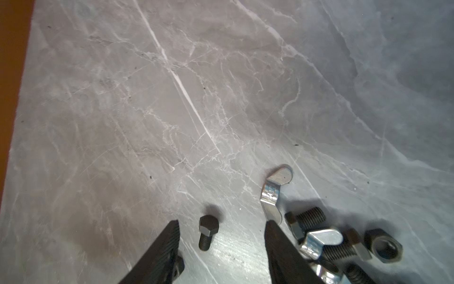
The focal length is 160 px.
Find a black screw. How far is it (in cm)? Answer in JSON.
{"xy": [208, 223], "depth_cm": 18.1}
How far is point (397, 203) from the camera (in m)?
0.141
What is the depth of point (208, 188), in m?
0.199
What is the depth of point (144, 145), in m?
0.235
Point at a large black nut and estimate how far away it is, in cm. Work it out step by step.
Location: (385, 247)
Endpoints: (374, 255), (391, 236)
Apparent size = √((391 - 374)² + (255 - 236)²) = 25 px
True size ≈ 2.0 cm
Depth = focal length · true size / apparent size = 160 · 2.0 / 25 = 12.8 cm
